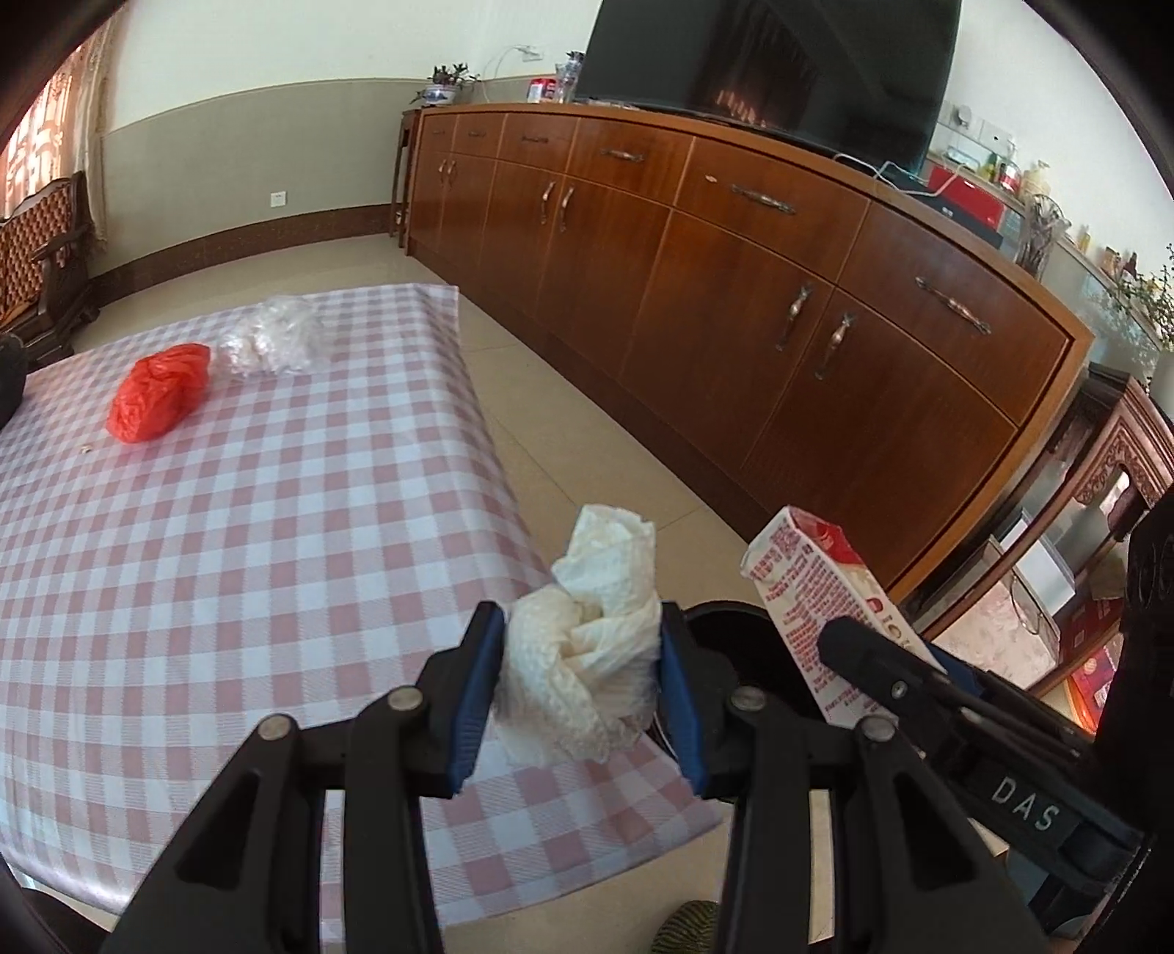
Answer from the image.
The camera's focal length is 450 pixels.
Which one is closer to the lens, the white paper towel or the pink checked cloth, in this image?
white paper towel
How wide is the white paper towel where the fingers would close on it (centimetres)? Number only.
3.6
